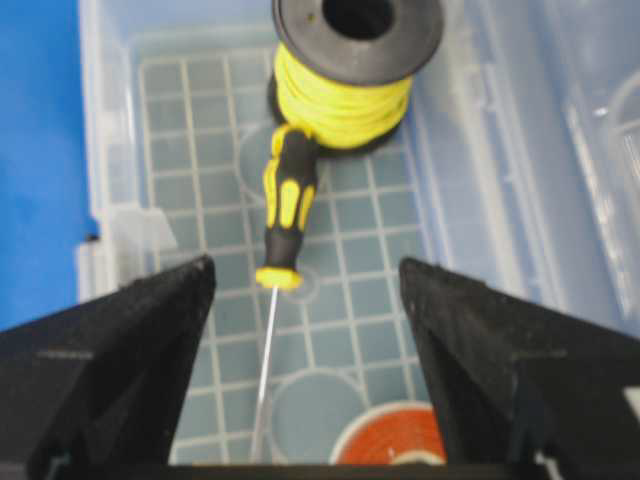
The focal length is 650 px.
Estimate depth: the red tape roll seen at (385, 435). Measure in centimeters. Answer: about 32.7cm
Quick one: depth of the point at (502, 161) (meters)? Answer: about 0.331m
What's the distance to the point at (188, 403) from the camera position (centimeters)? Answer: about 33.5cm
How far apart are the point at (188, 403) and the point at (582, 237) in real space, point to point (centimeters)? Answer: about 22.9cm
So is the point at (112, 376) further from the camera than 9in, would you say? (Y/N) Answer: N
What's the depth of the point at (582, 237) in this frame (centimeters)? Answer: about 35.5cm
